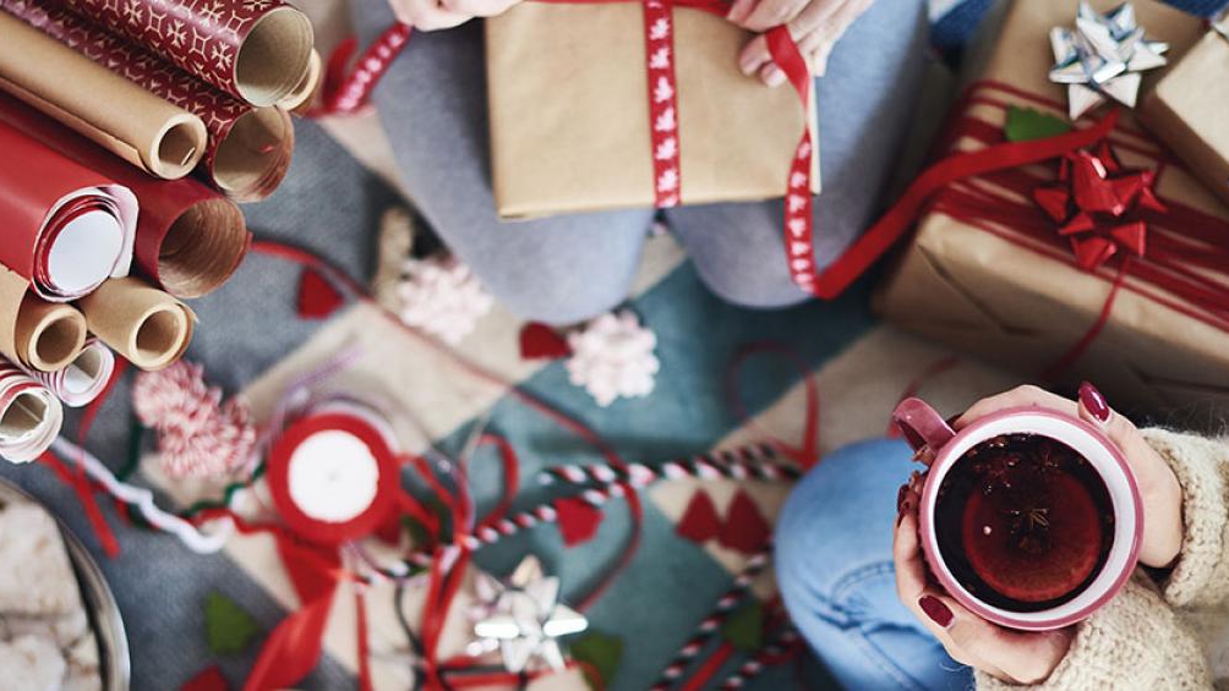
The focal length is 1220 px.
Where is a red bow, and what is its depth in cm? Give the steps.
Location: (1099, 204)
Opposite edges: (1064, 155), (1136, 256)
Size in the image = sqrt((1136 - 1064)^2 + (256 - 155)^2) = 124 px
True size ≈ 6.8 cm
Distance from the camera = focal length * true size / size in the image = 1220 * 6.8 / 124 = 66.9 cm
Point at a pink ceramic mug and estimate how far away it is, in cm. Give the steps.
Location: (1054, 428)
Opposite edges: (901, 402), (1126, 579)
Size in the image = sqrt((1126 - 901)^2 + (579 - 402)^2) = 286 px
True size ≈ 11.4 cm
Distance from the camera = focal length * true size / size in the image = 1220 * 11.4 / 286 = 48.6 cm
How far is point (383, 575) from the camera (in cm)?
83.2
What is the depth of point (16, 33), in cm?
45.7
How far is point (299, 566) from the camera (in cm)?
84.2
